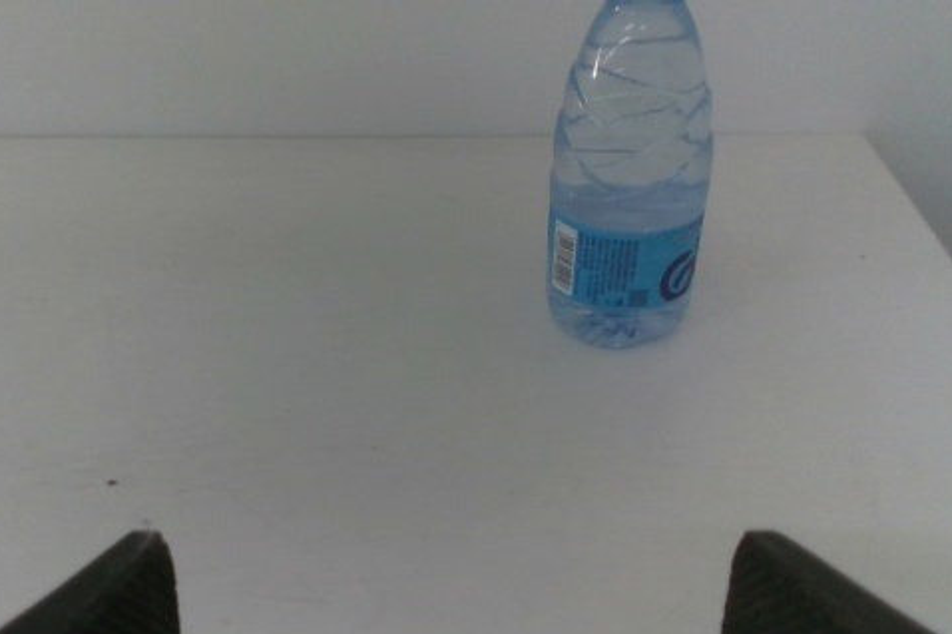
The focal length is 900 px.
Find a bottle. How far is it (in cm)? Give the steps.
Pixel: (634, 118)
Endpoints: (554, 166), (708, 179)
Span in the image = sqrt((708 - 554)^2 + (179 - 166)^2) = 155 px
Real span: about 6.2 cm
Distance = focal length * real span / span in the image = 900 * 6.2 / 155 = 36.0 cm
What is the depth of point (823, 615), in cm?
9.2
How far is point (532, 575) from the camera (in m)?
0.310
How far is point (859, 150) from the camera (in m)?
0.569
